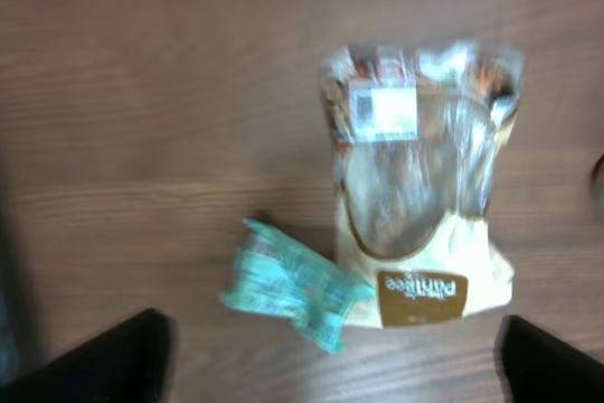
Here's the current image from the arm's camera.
TCP lateral offset to the teal packet: 0.03 metres to the left
the teal packet distance from viewpoint: 0.30 metres
